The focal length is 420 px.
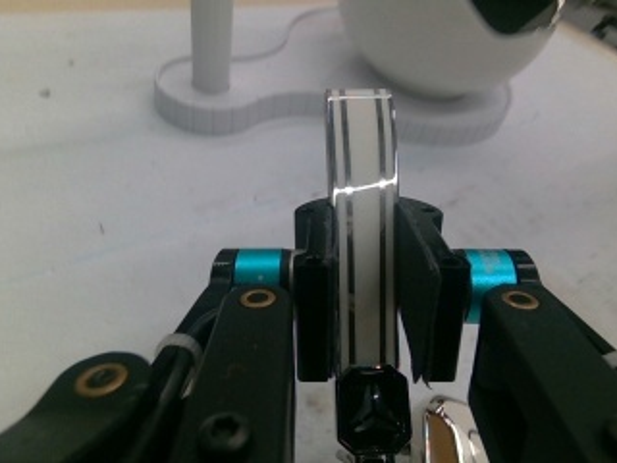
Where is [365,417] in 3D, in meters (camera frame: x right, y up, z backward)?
(0.012, -0.038, -0.085)

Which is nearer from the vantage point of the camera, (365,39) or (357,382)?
(357,382)

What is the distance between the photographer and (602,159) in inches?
11.32

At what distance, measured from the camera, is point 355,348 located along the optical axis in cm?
9.4

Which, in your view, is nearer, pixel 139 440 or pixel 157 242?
pixel 139 440

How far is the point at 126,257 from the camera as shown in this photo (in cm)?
16.5

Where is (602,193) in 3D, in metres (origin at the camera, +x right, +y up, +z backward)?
(0.188, 0.024, -0.257)

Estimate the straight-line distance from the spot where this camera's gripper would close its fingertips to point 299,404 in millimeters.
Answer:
58

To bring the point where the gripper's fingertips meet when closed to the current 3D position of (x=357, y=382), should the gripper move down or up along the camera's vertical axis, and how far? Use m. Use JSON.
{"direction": "down", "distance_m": 0.025}

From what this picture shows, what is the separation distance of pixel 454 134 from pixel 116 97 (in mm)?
195

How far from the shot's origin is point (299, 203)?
0.663 feet

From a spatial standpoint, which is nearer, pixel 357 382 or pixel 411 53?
pixel 357 382

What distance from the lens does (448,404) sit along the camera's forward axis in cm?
14.6

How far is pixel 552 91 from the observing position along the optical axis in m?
0.352

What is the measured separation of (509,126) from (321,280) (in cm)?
27.2

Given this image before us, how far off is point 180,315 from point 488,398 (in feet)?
0.369

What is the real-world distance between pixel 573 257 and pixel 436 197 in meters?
0.077

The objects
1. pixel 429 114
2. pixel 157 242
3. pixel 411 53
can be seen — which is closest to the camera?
pixel 157 242

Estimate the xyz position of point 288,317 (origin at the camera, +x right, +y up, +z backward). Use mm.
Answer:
(-3, -14, -68)

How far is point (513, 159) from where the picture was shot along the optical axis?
265 millimetres

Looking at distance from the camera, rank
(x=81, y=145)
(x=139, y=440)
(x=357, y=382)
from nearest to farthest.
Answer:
(x=139, y=440) < (x=357, y=382) < (x=81, y=145)

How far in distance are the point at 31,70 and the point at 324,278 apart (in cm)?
23.8

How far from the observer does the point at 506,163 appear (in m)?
0.260

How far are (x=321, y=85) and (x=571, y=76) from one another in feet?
0.930

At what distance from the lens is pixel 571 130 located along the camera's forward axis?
0.309 metres

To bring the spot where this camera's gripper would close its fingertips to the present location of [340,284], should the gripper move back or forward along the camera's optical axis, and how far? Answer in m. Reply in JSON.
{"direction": "back", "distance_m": 0.018}

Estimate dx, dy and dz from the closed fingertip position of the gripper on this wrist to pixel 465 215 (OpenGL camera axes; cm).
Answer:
(6.9, 1.6, -10.6)
